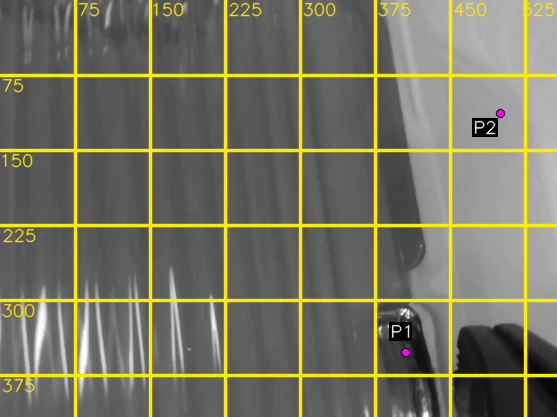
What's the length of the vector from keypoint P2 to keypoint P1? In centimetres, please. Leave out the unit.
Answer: 15.6
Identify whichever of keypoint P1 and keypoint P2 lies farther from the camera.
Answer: keypoint P2
